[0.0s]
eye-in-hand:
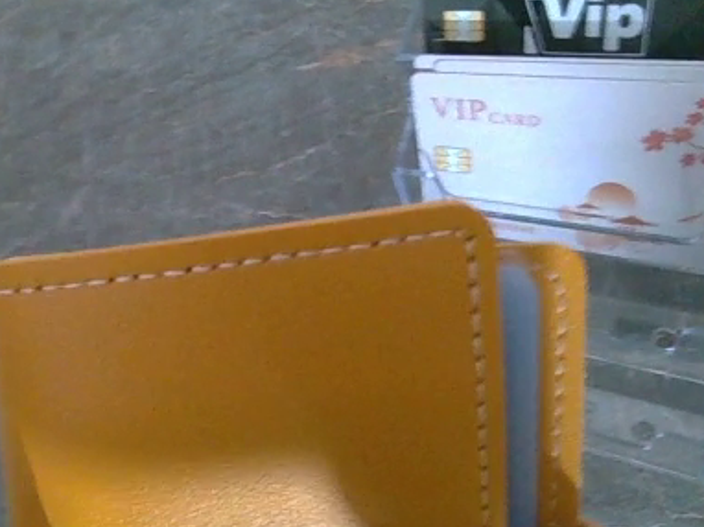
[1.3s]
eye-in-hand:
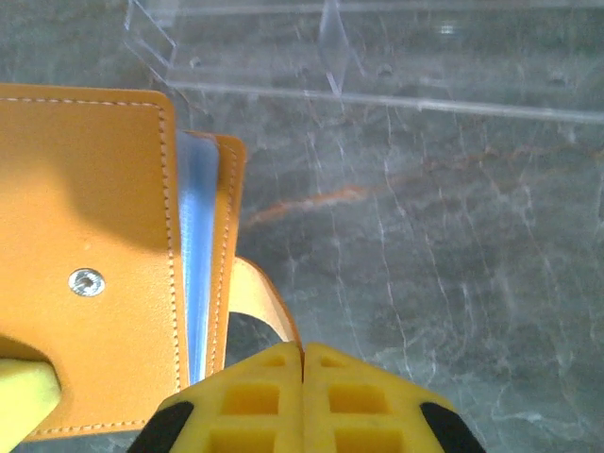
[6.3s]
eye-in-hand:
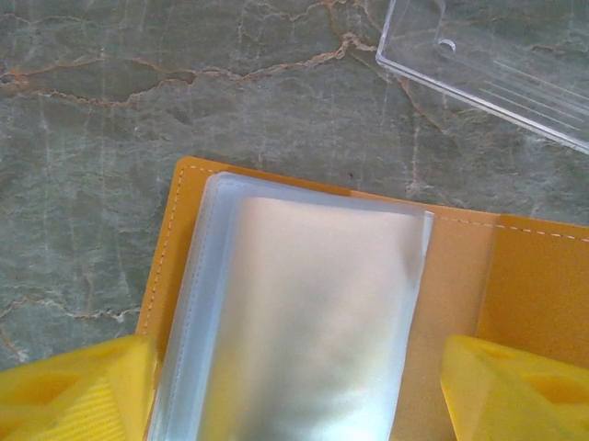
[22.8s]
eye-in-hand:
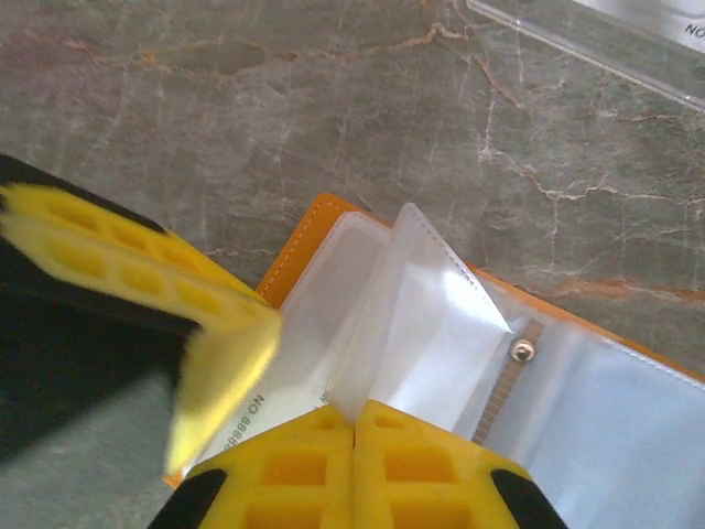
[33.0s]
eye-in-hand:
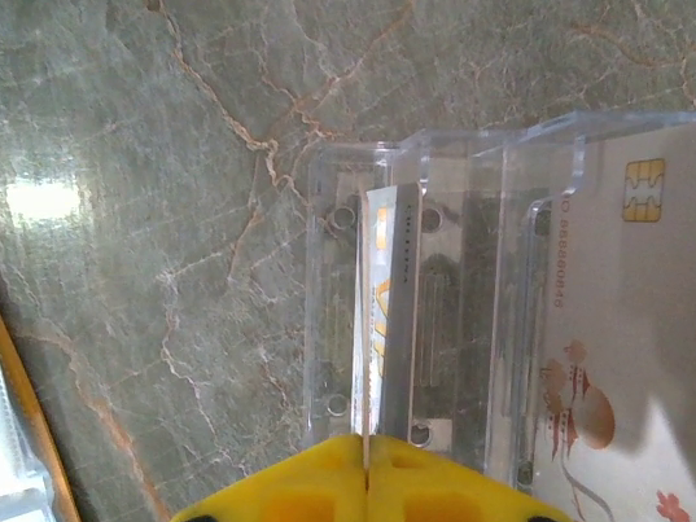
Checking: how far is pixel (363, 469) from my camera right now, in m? 0.08
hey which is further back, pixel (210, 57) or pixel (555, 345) pixel (210, 57)
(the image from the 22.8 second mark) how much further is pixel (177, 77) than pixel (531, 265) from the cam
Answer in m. 0.05
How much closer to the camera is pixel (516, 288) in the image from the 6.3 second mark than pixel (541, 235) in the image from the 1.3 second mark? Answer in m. 0.02
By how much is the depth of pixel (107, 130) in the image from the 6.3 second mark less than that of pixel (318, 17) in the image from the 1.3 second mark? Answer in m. 0.04
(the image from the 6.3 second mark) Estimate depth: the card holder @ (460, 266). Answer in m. 0.11
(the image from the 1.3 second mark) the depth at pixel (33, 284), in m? 0.10
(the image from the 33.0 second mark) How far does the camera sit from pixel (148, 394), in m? 0.17
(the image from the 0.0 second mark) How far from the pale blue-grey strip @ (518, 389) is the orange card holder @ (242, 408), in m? 0.03
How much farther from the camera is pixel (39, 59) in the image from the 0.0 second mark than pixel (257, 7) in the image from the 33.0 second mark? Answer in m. 0.29
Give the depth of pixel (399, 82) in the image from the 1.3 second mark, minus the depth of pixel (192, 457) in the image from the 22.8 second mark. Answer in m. 0.06
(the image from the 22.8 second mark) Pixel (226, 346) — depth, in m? 0.08
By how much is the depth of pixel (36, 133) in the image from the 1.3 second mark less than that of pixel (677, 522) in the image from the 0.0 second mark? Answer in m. 0.14
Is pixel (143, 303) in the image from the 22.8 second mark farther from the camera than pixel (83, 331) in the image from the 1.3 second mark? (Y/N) N
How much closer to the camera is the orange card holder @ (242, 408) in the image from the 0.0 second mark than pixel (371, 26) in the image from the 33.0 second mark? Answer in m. 0.07
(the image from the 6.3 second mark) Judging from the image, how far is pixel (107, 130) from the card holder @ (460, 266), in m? 0.13
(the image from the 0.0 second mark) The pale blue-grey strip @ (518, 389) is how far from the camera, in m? 0.09
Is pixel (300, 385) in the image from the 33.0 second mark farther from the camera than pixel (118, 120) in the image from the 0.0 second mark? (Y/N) N
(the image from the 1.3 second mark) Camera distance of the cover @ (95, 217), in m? 0.10
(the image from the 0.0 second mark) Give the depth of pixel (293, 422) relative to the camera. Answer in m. 0.09
